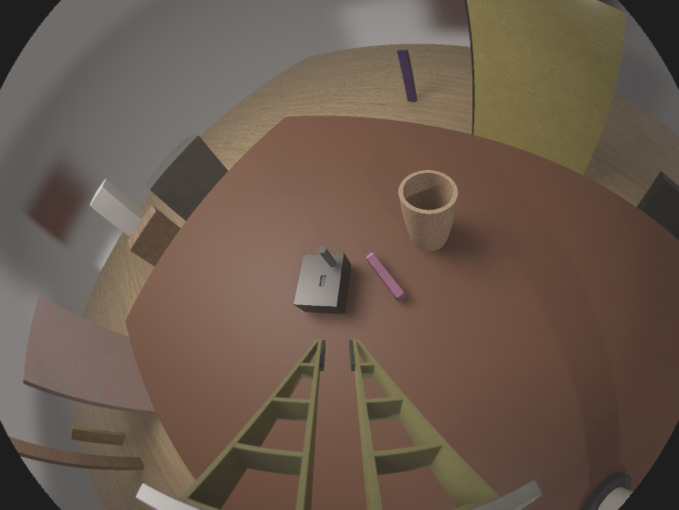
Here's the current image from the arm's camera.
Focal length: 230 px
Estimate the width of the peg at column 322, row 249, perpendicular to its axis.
1cm.
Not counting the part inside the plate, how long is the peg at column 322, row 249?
4cm.
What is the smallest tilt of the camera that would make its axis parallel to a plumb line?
35 deg.
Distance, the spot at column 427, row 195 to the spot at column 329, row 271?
16cm.
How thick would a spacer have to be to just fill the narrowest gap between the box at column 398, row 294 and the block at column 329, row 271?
2cm.
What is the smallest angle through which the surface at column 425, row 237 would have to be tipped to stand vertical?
5 deg.
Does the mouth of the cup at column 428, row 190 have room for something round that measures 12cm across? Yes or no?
No.
